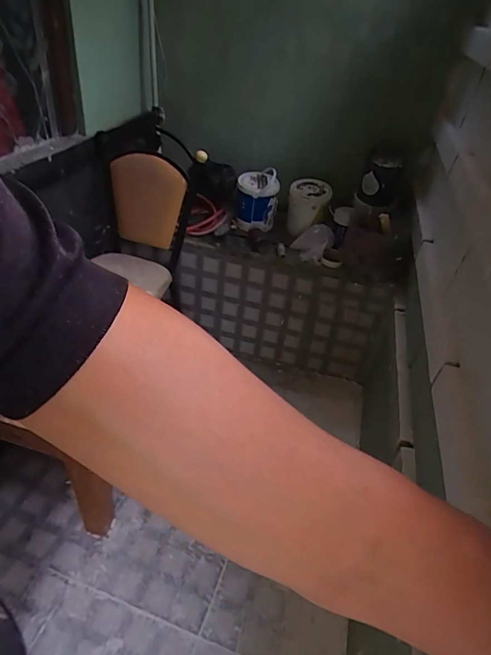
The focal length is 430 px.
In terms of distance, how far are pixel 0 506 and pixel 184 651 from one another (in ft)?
2.35

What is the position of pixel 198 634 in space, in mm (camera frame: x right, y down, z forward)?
(-129, 847, 1197)

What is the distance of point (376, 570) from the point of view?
0.569 ft

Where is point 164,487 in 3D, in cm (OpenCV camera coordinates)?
(-3.1, 6.1, 16.4)

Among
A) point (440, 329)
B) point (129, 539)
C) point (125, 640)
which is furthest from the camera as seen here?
point (129, 539)

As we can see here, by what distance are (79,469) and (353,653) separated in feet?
3.15

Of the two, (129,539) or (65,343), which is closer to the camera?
(65,343)

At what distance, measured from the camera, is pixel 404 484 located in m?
0.19

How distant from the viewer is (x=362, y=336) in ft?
5.98

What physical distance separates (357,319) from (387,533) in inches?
66.00

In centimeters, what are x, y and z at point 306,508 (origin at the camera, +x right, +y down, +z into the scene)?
(2.4, 7.1, 17.1)

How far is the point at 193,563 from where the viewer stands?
4.372 feet

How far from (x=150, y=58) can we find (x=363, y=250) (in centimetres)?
111.0

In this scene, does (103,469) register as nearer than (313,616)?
Yes

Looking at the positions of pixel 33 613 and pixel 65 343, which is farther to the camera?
pixel 33 613

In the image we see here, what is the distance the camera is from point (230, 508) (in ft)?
0.54

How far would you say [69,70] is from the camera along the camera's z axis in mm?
1383

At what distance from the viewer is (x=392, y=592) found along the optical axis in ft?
0.59

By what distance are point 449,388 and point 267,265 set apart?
3.289 ft

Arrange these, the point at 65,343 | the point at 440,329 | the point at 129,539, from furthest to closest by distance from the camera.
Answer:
1. the point at 129,539
2. the point at 440,329
3. the point at 65,343

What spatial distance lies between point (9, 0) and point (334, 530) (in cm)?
142.3

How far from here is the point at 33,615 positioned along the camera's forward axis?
1.19 m

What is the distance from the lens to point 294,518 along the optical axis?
0.557ft
